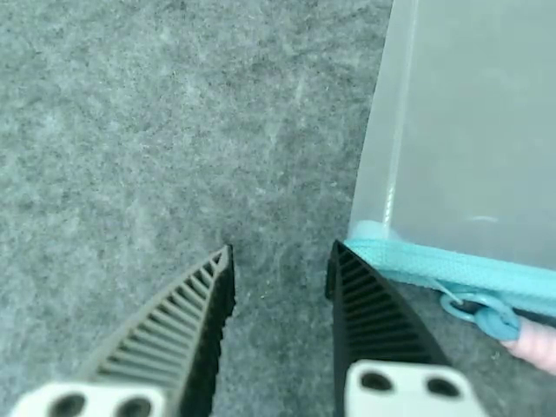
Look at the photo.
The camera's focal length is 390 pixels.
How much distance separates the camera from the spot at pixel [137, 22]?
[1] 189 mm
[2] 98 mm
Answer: [1]
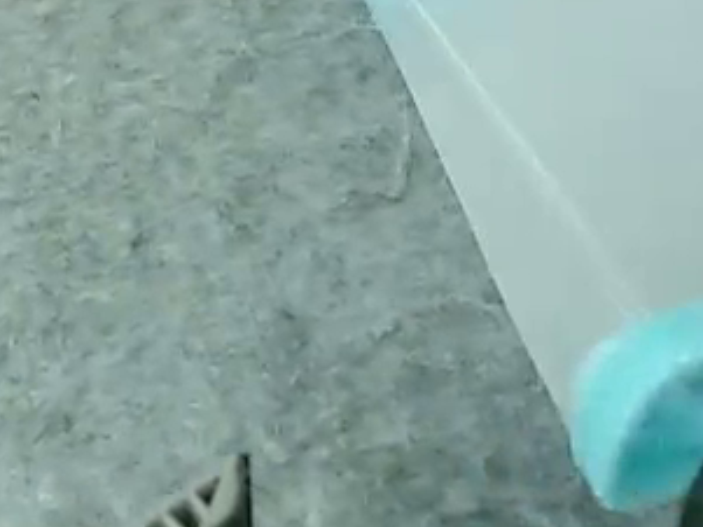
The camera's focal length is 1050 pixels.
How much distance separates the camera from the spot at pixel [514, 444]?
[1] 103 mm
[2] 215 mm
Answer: [2]
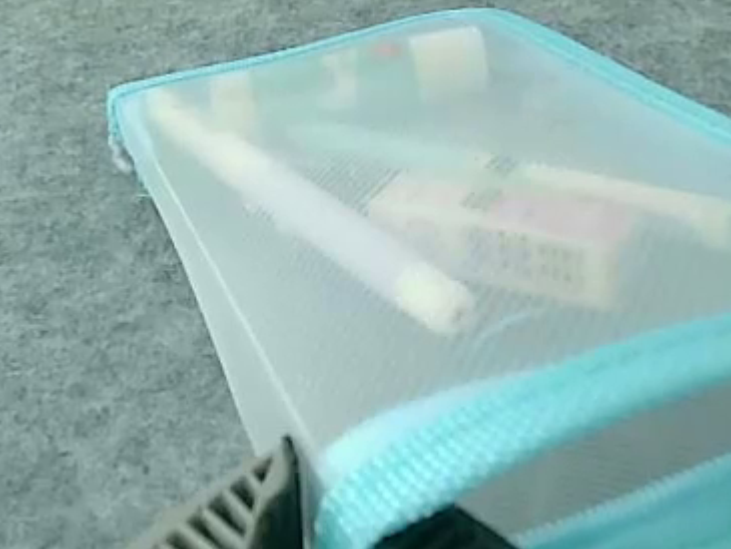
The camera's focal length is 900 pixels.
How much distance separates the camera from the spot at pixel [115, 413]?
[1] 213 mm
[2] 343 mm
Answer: [1]
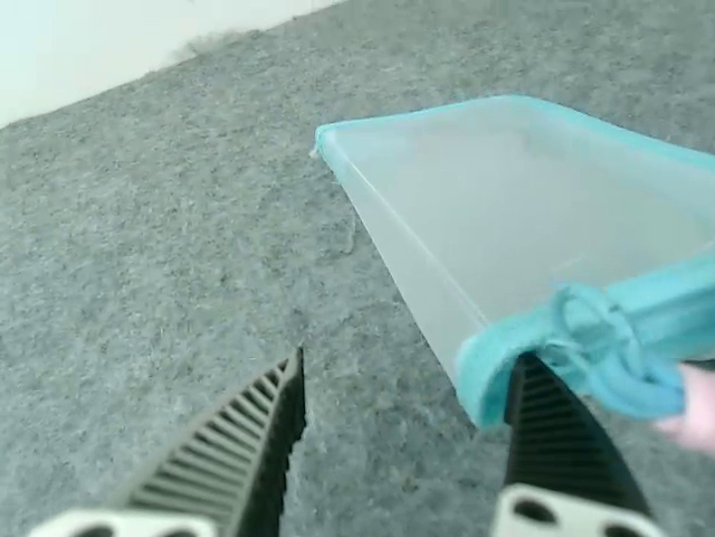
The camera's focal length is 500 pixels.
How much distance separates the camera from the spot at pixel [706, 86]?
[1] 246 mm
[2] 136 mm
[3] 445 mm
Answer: [1]
